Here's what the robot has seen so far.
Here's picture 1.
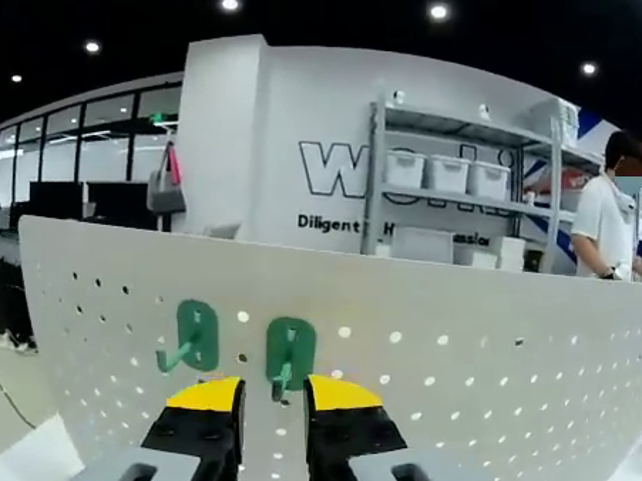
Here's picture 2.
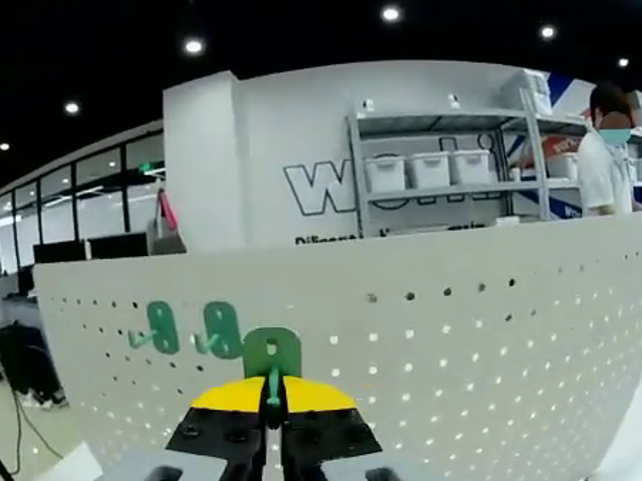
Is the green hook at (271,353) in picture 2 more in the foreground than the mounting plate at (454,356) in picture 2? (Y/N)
Y
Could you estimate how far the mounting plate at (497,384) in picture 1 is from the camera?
Maybe 0.14 m.
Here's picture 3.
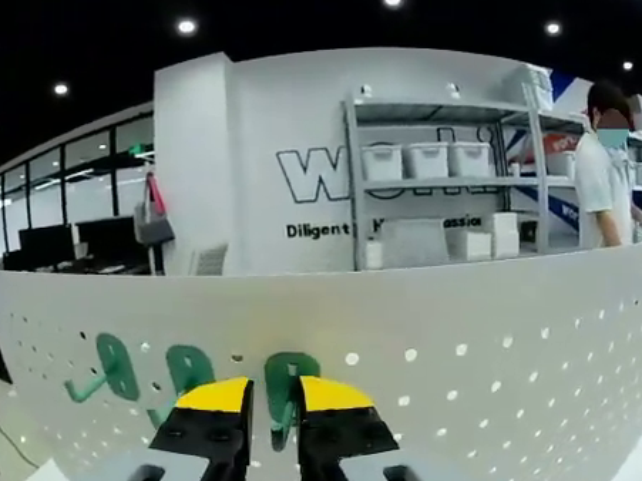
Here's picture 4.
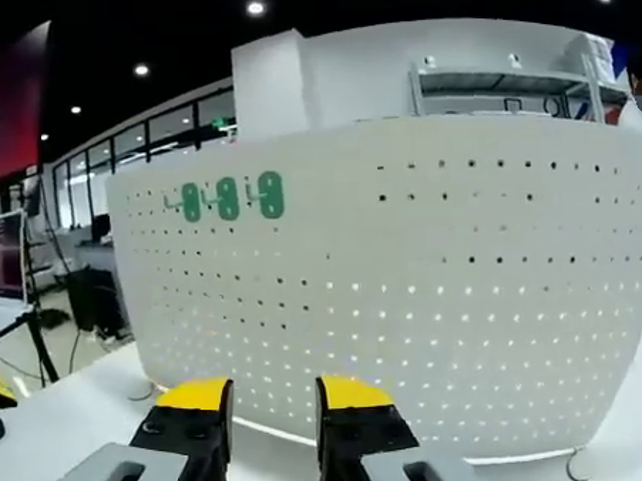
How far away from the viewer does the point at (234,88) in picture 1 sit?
The camera is 2.20 m from the point at (234,88) in picture 1.
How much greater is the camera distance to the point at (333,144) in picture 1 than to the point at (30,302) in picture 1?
About 2.33 m.
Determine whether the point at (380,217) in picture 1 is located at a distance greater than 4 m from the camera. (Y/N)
N
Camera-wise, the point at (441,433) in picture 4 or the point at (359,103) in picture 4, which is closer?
It looks like the point at (441,433) in picture 4 is nearer.
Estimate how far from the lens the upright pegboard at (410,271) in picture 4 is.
The camera is 0.25 m from the upright pegboard at (410,271) in picture 4.
